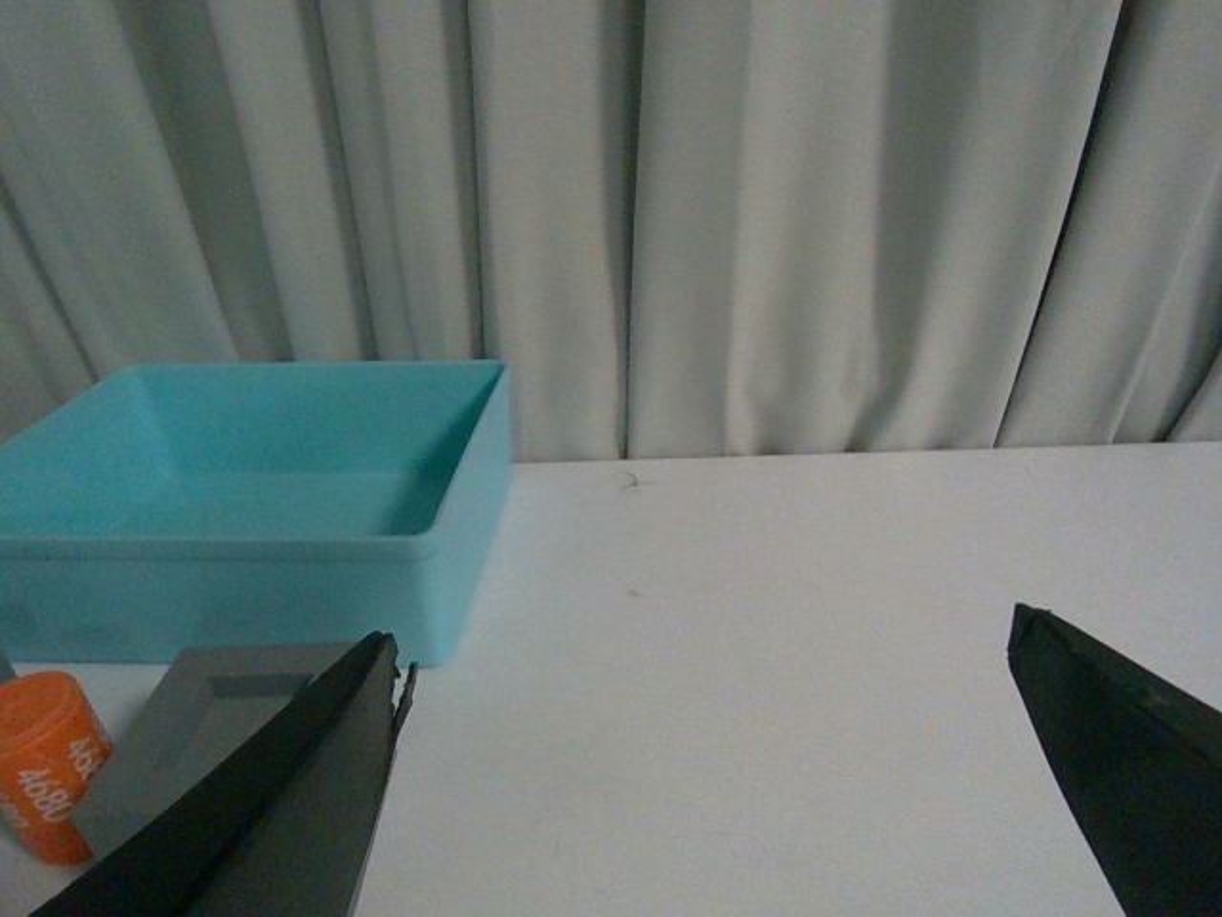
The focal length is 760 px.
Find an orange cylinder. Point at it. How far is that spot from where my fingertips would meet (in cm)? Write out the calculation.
Where the fingertips would meet: at (672, 638), depth ≈ 10.0 cm
Orange cylinder: at (48, 767), depth ≈ 32.5 cm
Ahead = object depth − fingertip depth = 32.5 − 10.0 = 22.5 cm
Right of the fingertips ≈ -25.1 cm
Down from the fingertips ≈ 10.7 cm
Straight-line distance = √(ahead² + right² + down²) = √(22.5² + (-25.1)² + 10.7²) = 35.4 cm
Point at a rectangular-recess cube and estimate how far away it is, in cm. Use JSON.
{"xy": [212, 717], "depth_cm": 34.2}
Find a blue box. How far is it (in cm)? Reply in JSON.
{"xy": [251, 518], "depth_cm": 59.4}
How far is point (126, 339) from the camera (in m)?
0.597
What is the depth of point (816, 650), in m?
0.463
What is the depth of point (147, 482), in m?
0.619
